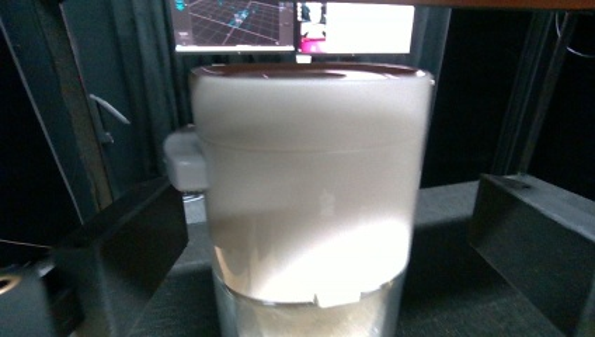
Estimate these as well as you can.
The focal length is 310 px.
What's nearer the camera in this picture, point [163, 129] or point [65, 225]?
point [65, 225]

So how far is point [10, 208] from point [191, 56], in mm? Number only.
1118

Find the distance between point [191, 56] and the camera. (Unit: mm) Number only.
1735

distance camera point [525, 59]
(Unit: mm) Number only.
1107

